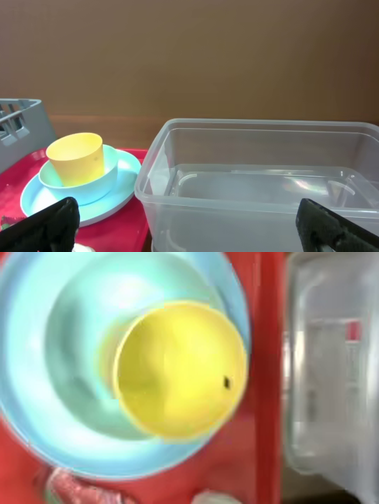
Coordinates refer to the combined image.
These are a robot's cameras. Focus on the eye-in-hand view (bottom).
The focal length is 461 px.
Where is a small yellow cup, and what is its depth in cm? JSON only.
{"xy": [181, 370], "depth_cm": 26.1}
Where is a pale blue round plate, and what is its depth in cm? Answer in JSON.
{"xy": [13, 340], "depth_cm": 29.6}
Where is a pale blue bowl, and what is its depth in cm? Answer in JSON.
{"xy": [82, 312], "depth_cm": 31.2}
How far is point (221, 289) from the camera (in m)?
0.34
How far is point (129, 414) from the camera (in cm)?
23.8
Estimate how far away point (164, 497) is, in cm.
35.9
